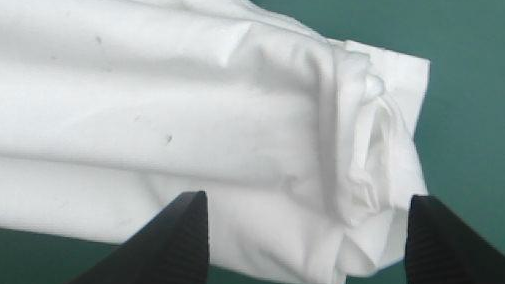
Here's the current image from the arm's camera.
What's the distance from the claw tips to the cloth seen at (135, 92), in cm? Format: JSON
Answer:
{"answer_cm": 11.0}
